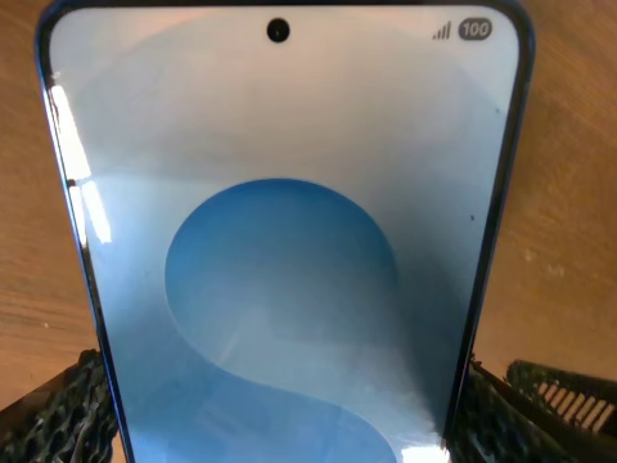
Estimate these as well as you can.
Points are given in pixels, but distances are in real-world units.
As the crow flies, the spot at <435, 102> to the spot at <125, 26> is 4.9 centimeters.
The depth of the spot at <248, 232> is 7.4 centimeters.
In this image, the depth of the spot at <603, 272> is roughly 37.9 centimeters.
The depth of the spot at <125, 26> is 6.1 centimeters.
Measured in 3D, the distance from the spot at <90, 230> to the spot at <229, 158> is 2.9 centimeters.
